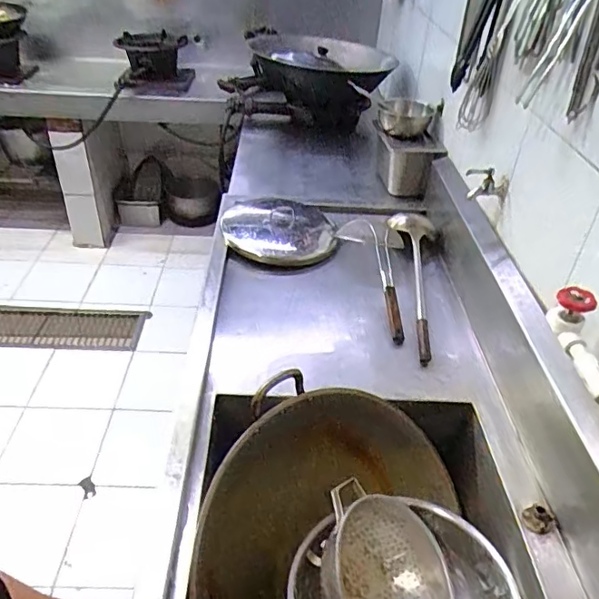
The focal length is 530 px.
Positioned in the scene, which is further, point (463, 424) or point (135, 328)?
point (135, 328)

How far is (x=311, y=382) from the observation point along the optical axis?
3.348 ft

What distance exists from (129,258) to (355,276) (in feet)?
6.294

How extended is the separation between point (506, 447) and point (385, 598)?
33.0cm

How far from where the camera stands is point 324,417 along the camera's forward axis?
95.9 centimetres

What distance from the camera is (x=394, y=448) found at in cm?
97.4

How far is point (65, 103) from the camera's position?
2510 millimetres

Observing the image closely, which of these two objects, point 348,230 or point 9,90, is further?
point 9,90

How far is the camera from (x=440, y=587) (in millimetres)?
831

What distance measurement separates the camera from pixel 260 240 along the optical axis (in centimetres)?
135.4

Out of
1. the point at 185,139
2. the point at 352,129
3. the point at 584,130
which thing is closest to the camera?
the point at 584,130

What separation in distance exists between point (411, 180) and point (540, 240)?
30.35 inches

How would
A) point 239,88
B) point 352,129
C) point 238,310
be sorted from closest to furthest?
point 238,310 → point 352,129 → point 239,88

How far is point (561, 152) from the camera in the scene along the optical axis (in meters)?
0.896

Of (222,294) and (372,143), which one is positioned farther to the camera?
(372,143)

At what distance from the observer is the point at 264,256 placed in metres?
1.326

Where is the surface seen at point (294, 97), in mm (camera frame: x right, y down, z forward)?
(-19, -786, 2079)

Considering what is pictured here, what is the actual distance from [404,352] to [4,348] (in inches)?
75.76

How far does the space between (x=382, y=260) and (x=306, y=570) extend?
26.85 inches

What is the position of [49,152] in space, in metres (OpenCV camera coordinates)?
(-1.197, -0.702, 2.558)

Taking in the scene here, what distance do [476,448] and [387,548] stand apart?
234 millimetres

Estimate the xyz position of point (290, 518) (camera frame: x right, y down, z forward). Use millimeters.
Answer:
(-15, 387, 942)

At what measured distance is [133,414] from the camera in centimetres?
188.8
